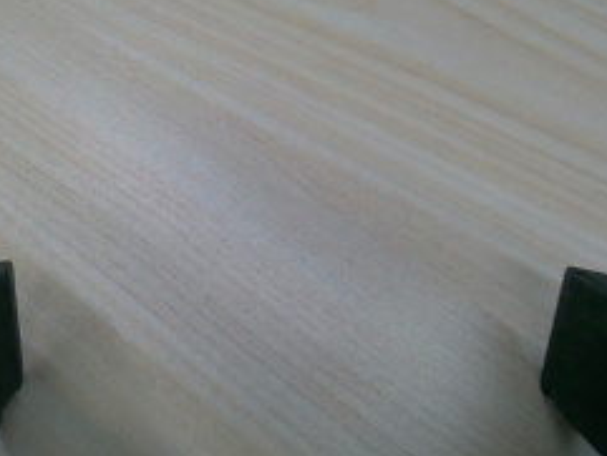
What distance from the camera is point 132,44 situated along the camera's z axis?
0.13 m

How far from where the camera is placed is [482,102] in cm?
13.6

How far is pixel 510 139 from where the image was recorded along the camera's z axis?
5.16 inches

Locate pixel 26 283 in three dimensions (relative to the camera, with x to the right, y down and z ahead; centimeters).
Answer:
(-5.4, 1.1, 10.0)

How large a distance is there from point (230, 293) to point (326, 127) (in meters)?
0.05

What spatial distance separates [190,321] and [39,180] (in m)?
0.05

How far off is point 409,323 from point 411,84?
0.06 m

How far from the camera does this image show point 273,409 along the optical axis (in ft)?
0.31

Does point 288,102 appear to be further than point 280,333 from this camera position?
Yes

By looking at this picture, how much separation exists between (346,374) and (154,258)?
1.69 inches

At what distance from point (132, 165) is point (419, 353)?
0.07 m

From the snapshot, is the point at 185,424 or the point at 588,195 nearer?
the point at 185,424

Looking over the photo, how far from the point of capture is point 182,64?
13.1cm

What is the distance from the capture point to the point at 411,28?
145mm

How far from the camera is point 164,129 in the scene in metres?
0.12

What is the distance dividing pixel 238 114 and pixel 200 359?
5.7cm

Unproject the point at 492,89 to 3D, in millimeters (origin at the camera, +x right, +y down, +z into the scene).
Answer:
(44, -33, 138)

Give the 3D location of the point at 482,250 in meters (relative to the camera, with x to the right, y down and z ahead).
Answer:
(0.035, 0.005, 0.117)

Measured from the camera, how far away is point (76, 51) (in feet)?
0.42

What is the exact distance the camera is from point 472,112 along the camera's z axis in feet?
0.44
